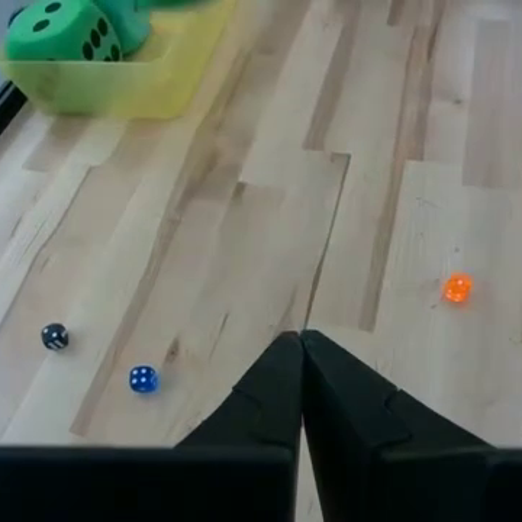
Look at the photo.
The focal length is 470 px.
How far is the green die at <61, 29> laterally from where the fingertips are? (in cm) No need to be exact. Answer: 19 cm to the left
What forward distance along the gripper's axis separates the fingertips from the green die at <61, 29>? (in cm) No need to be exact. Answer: around 36 cm
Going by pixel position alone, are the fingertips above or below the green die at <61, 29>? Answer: below
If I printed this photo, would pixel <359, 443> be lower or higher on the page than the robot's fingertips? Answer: lower
